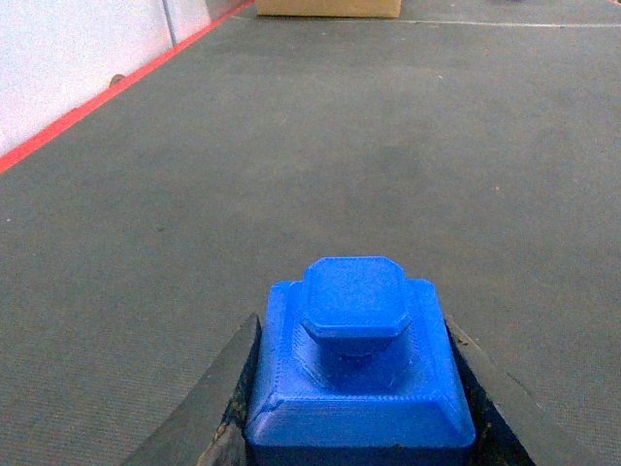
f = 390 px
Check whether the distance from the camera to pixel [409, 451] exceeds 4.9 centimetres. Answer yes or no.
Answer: Yes
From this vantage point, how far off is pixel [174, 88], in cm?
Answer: That's 76.6 centimetres.
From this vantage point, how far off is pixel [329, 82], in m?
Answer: 0.773 metres, roughly.
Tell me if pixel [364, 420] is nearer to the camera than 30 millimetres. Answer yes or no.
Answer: No
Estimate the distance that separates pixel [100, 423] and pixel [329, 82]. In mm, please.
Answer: 695 millimetres
